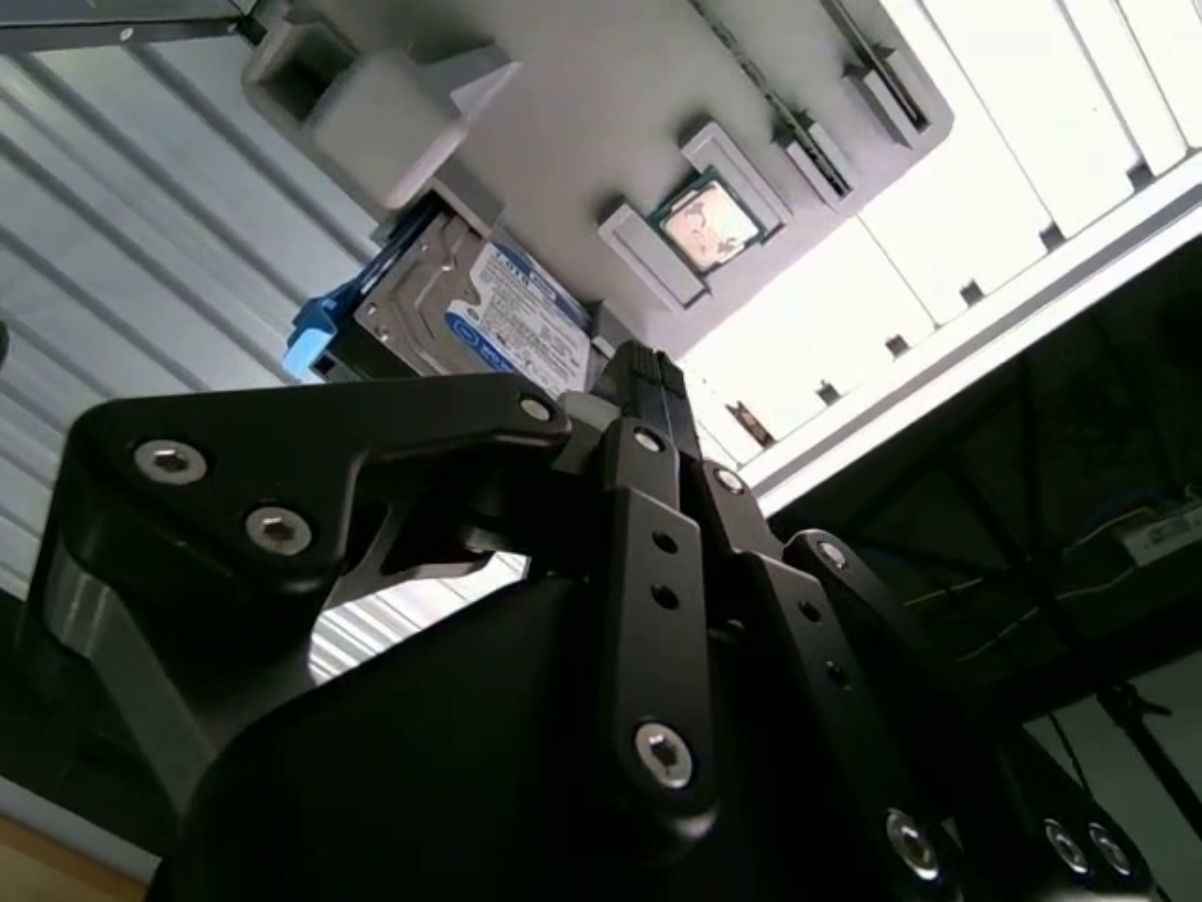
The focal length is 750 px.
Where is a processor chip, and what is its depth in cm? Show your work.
Pixel: (710, 230)
Edge pixels: (683, 196), (734, 256)
Apparent size = sqrt((734 - 683)**2 + (256 - 196)**2) = 79 px
Physical size ~ 3.4 cm
Distance = focal length * physical size / apparent size = 750 * 3.4 / 79 = 32.3 cm
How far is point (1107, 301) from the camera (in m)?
1.163
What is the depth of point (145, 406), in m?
0.076
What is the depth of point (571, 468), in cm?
11.5
